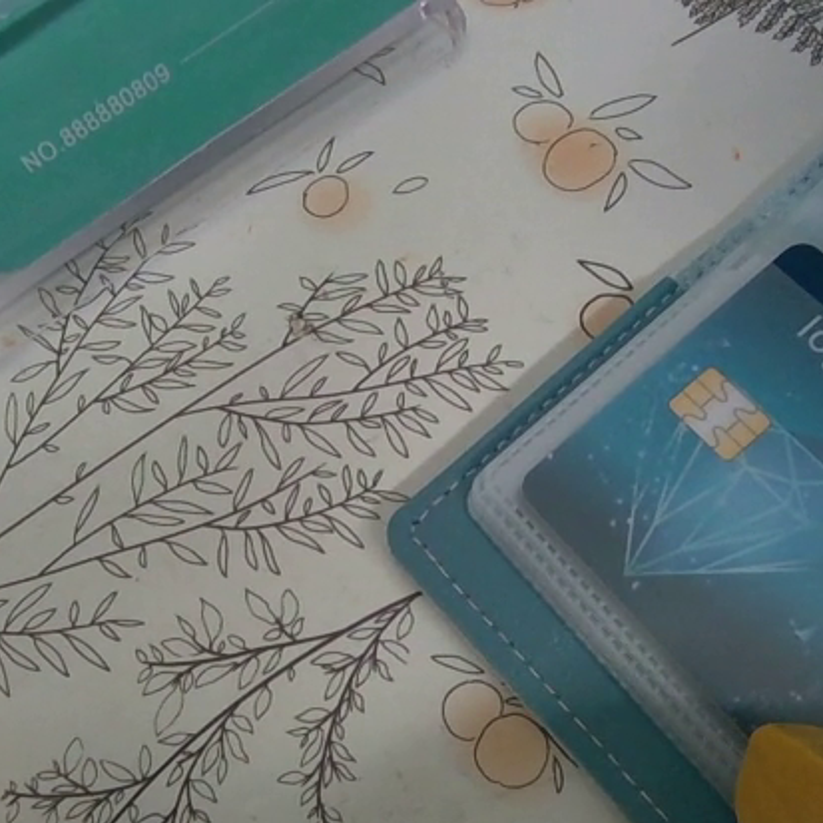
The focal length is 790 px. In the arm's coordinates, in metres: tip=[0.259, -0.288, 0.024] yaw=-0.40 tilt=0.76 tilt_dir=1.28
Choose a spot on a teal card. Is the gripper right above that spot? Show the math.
Teal card: pixel (112, 120)
Where the gripper would land: (370, 764)
Error right in the picture ≈ -0.036 m
Error up in the picture ≈ 0.097 m
Picture right, in the arm's axes = (cos(yaw), sin(yaw)) = (cos(-0.40), sin(-0.40)) = (0.921, -0.389)
Picture up, in the arm's axes = (-sin(yaw), cos(yaw)) = (0.389, 0.921)
Move = error right × picture right + error up × picture up = -0.036 × (0.921, -0.389) + 0.097 × (0.389, 0.921) = (0.005, 0.103) m
New position = tip + move = (0.259, -0.288) + (0.005, 0.103) = (0.264, -0.185) m
Length of the move = √(0.005² + 0.103²) = 0.103 m
Lined up (within 0.02 m)? 0.103 ≥ 0.02, so no
